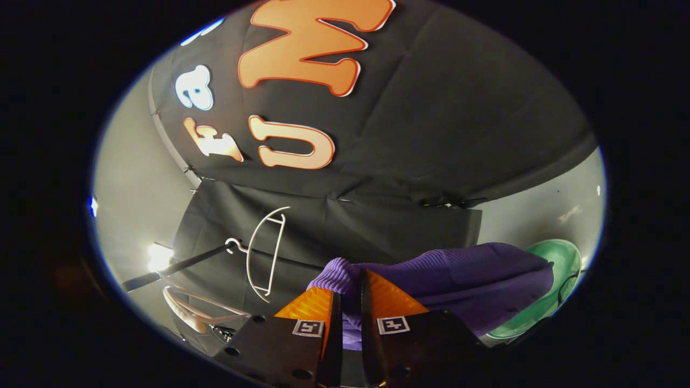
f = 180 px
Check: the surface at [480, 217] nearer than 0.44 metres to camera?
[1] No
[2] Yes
[1] No
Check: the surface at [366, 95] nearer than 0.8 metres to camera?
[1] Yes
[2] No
[1] Yes
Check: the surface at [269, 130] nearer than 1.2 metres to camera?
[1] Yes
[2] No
[1] Yes
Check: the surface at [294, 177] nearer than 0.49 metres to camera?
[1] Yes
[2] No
[2] No
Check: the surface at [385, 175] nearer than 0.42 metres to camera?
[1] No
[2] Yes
[1] No
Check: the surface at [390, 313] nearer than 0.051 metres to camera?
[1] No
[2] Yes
[1] No
